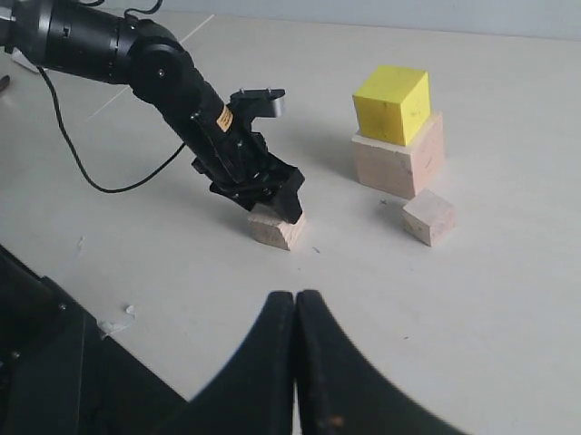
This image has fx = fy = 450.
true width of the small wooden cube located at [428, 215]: 0.054m
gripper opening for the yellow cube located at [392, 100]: 0.091m
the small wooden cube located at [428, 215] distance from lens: 0.486m
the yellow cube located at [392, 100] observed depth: 0.476m
